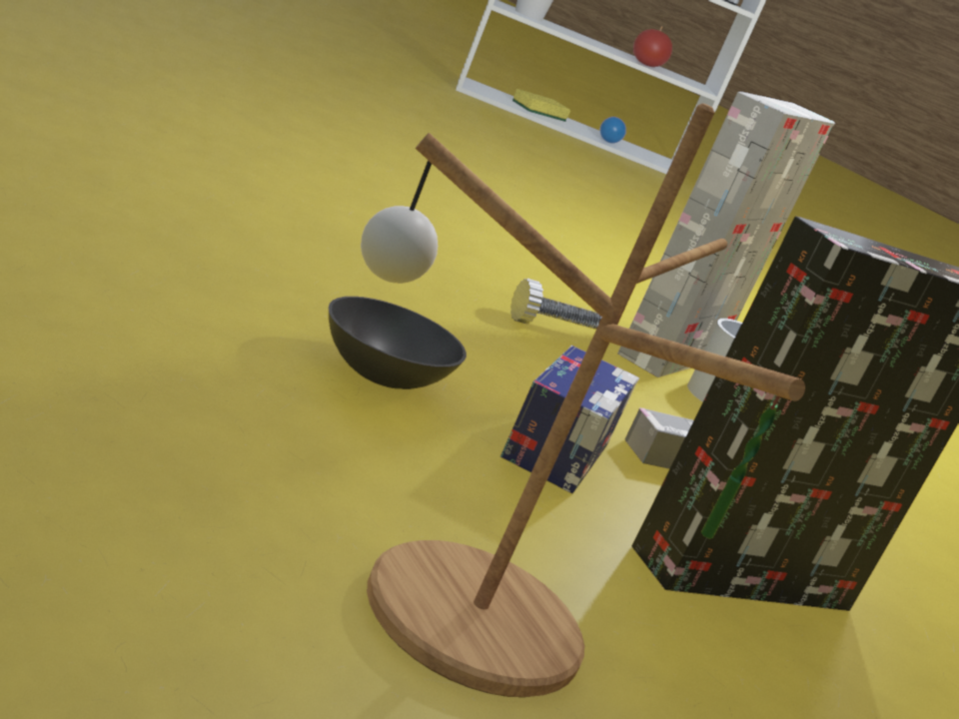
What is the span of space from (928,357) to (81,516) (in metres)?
0.588

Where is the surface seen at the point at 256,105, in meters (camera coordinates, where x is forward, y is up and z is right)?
(1.806, 0.372, -0.327)

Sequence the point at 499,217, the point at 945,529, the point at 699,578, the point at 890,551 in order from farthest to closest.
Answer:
the point at 945,529, the point at 890,551, the point at 699,578, the point at 499,217

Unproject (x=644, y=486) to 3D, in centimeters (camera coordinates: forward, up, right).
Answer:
(106.8, -11.0, 14.3)

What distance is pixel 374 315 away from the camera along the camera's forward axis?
1.110 meters

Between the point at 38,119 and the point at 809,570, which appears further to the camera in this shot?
the point at 38,119

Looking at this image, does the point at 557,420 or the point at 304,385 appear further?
the point at 304,385

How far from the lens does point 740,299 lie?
145.5 cm

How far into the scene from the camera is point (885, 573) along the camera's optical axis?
1.096 meters

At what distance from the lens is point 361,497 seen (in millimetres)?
859

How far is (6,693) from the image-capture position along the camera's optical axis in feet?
1.858

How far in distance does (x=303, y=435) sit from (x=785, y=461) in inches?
13.84

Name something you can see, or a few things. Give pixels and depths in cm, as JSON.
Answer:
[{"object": "ball", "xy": [399, 245], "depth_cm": 66.5}, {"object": "box", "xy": [824, 442], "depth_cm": 89.2}]

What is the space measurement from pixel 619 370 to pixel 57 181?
57.6 centimetres

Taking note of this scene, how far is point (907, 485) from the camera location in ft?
3.108

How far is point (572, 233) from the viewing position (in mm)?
1833

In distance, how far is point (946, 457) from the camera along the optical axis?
1.504m

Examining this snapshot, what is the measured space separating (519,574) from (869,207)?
2.987 metres
